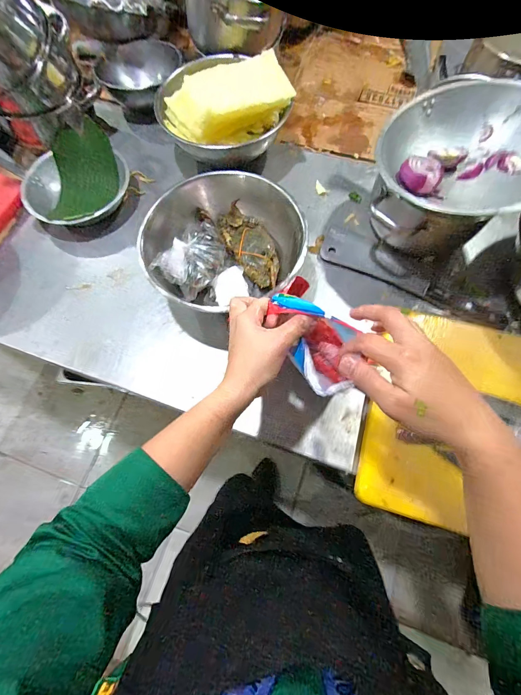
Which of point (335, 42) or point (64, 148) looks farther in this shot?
point (335, 42)

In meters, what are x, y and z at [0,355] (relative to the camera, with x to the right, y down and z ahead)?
(-1.146, 0.034, 1.394)

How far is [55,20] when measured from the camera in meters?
0.58

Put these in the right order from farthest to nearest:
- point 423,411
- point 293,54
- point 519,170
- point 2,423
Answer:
point 2,423 > point 293,54 > point 519,170 > point 423,411

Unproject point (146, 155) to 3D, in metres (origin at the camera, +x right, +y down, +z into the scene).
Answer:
(-0.246, -0.415, 0.683)

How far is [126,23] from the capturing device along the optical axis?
751mm

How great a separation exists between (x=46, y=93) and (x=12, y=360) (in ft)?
3.86

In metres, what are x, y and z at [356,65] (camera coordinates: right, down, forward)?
(0.235, -0.690, 0.775)

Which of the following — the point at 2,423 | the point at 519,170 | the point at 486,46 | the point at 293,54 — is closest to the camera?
the point at 519,170

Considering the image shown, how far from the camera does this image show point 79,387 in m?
1.40

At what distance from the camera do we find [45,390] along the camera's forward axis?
1.40 metres

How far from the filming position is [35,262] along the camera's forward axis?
1.977 ft

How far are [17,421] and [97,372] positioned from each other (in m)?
1.20

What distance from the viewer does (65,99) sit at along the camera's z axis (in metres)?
0.63

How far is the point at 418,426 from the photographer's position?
248 millimetres

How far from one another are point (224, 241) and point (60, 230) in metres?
0.34

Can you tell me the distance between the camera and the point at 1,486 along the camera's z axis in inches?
53.42

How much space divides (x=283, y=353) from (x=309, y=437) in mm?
212

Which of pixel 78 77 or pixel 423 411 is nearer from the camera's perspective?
pixel 423 411

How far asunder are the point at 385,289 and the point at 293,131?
1.421 ft

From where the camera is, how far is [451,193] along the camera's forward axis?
51.8cm

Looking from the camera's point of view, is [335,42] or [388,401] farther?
[335,42]

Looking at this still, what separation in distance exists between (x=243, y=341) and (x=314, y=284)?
292 millimetres
